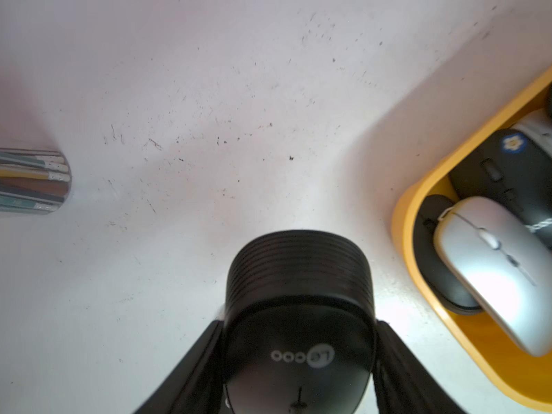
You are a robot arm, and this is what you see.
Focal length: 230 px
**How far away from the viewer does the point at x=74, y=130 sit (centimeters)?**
about 25.1 centimeters

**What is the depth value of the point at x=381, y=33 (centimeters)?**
about 19.3 centimeters

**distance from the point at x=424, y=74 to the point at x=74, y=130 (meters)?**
about 0.337 meters

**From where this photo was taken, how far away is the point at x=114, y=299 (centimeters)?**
about 25.1 centimeters

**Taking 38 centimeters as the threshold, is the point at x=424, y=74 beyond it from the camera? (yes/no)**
no

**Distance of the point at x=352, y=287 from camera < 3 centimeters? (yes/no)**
no

